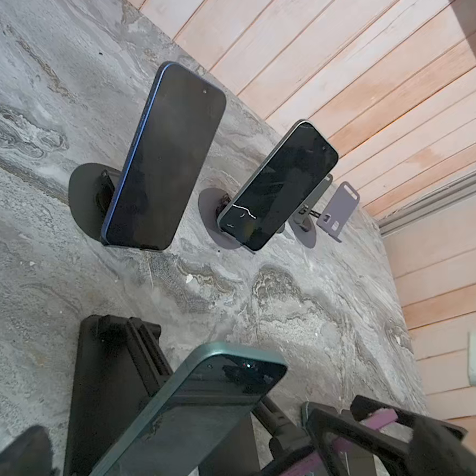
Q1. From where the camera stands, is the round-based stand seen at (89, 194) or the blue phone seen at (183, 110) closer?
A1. the blue phone

